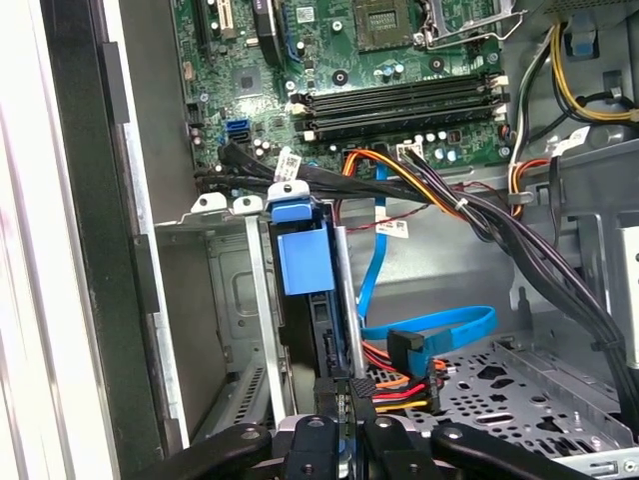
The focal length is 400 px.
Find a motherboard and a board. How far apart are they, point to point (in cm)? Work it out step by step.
Motherboard: at (314, 79), depth ≈ 30.4 cm
Board: at (232, 84), depth ≈ 30.4 cm
Gap across the image ≈ 6.3 cm
Depth gap = 30.4 - 30.4 = 0.0 cm
Straight-line distance = √(gap across the image² + depth gap²) = √(6.3² + 0.0²) = 6.3 cm
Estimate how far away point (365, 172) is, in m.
0.30
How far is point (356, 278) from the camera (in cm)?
32.8
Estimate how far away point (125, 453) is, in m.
0.15
